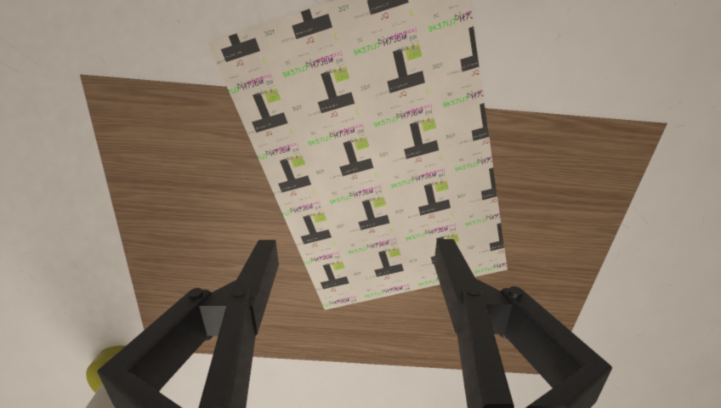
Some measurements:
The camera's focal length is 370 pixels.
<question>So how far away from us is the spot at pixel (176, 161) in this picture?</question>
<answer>13.6 inches.</answer>
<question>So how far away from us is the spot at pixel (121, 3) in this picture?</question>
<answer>11.3 inches.</answer>
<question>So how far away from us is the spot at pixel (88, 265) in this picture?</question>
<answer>15.8 inches.</answer>
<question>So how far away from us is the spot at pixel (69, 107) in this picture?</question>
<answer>12.8 inches.</answer>
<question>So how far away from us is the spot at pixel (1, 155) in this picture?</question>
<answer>13.6 inches.</answer>
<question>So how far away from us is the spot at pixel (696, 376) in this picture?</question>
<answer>18.7 inches.</answer>
